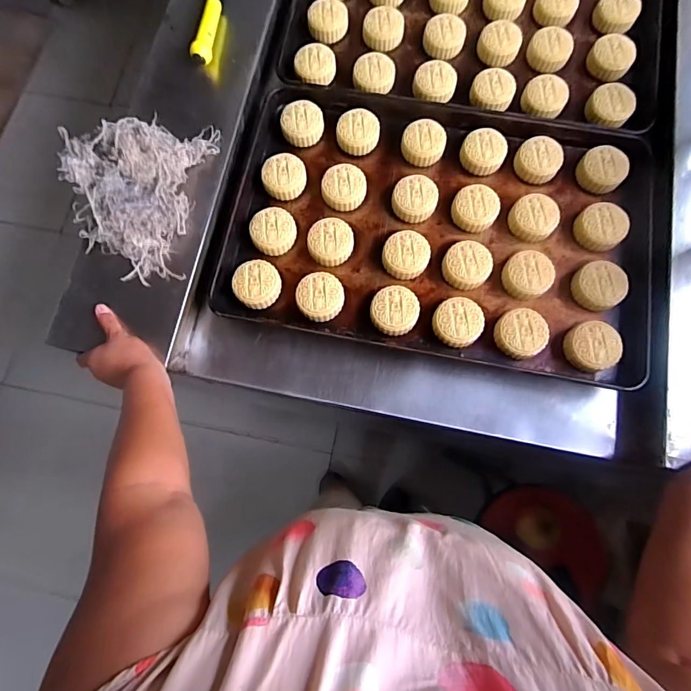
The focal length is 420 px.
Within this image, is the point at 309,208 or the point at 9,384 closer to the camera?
the point at 309,208

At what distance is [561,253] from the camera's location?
615 mm

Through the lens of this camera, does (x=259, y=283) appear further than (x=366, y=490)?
No

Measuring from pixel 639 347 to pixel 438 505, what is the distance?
3.081ft

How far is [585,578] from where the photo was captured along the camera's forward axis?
914mm

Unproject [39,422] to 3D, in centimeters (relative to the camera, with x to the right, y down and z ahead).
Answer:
(-119.7, 30.2, 162.4)

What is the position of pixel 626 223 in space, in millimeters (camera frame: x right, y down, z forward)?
(402, -174, 593)

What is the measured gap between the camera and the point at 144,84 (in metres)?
0.669

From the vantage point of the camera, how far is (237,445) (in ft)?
4.468

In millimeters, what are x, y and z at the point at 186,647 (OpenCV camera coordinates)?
(-83, 158, 217)

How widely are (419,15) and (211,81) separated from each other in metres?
0.372

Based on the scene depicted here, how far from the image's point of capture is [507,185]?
0.644 m

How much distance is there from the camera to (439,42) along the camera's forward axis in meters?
0.679

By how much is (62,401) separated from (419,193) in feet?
5.596

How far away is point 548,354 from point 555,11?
1.901 feet

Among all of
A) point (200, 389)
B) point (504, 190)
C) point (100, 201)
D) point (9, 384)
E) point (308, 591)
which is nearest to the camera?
point (308, 591)

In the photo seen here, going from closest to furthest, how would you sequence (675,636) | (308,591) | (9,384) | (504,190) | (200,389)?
(308,591)
(675,636)
(504,190)
(200,389)
(9,384)

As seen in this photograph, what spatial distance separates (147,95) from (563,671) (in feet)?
2.802

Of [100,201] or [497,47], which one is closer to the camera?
[100,201]

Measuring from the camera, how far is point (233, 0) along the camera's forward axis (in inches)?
27.26

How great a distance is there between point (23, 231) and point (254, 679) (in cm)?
209.3

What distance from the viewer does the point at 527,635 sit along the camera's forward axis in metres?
0.273

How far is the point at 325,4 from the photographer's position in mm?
690
